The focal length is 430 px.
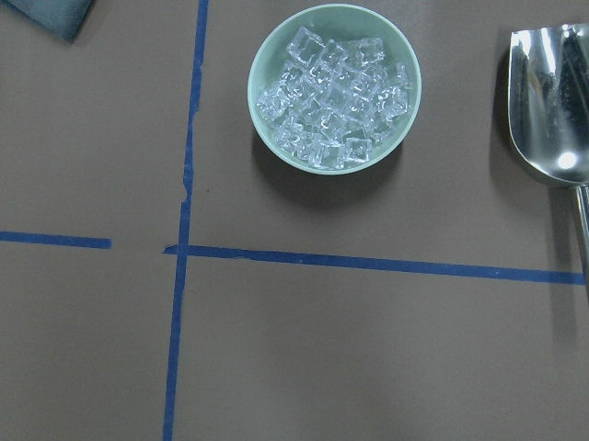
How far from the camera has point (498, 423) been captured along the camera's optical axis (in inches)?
14.28

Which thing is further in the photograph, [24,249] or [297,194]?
[24,249]

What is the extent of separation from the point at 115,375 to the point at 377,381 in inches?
9.68

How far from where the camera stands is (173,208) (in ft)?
1.326

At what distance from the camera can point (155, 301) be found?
403 millimetres

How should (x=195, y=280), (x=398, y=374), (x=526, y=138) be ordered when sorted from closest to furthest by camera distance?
(x=526, y=138) → (x=398, y=374) → (x=195, y=280)

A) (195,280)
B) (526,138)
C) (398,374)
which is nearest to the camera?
(526,138)

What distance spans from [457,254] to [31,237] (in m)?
0.406

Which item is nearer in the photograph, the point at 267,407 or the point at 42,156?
the point at 267,407

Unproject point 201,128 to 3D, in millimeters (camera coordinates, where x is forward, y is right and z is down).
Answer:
(404, -90, -86)

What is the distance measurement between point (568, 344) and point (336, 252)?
0.688 feet

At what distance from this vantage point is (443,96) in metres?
0.378

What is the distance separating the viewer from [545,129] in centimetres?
34.3

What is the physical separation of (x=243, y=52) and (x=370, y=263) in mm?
229

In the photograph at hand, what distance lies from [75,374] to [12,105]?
0.906 ft

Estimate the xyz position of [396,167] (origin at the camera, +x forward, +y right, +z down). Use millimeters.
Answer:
(381, 90, -46)

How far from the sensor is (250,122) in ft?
1.306

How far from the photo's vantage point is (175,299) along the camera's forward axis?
15.78 inches

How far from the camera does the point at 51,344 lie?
414 mm

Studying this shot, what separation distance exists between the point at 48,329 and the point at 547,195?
477 millimetres

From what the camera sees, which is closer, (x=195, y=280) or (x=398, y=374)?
(x=398, y=374)

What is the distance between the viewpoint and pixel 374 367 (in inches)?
14.82

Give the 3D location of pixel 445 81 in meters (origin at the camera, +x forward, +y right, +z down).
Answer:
(0.378, 0.134, -0.123)
